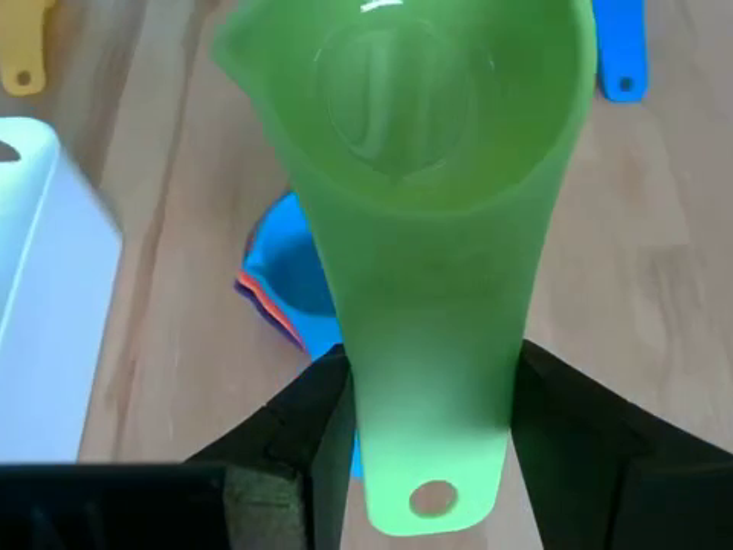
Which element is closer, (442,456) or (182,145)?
(442,456)

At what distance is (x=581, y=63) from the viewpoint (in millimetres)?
75

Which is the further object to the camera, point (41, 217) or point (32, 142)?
point (32, 142)

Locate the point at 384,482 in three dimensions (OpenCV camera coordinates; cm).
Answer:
(0.4, 4.3, 10.3)

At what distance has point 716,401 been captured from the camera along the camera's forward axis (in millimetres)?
253

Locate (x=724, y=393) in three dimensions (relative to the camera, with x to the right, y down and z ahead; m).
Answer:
(0.189, 0.062, 0.255)

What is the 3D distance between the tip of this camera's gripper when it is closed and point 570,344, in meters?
0.19

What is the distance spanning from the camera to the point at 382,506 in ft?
0.35

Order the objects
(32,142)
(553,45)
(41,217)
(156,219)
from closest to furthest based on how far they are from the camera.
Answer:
1. (553,45)
2. (41,217)
3. (32,142)
4. (156,219)

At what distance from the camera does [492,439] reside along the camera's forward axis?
0.323 feet

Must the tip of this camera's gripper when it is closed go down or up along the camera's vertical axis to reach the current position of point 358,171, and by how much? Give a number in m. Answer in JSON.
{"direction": "up", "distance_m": 0.037}

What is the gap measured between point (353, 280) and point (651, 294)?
0.838 feet

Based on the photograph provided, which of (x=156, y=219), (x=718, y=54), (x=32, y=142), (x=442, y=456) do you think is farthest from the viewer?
(x=718, y=54)

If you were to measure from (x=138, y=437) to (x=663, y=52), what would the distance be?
1.397ft

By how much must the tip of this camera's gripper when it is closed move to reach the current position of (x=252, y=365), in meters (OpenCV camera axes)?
(-0.074, 0.030, 0.160)

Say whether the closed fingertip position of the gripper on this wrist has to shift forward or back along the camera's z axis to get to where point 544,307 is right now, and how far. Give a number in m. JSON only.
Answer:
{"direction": "forward", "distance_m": 0.169}

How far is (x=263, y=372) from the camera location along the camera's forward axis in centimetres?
26.8

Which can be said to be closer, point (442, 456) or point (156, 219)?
point (442, 456)

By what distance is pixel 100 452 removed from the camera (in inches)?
9.97

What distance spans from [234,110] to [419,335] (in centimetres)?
30.1

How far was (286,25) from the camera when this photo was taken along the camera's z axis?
0.247 ft

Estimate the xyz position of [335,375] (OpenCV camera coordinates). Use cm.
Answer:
(-0.5, 1.7, 8.6)

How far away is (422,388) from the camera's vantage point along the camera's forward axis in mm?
92

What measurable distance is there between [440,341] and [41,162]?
0.845 ft

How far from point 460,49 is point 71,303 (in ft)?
0.77

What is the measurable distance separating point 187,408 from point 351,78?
0.734 ft

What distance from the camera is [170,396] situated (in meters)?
0.26
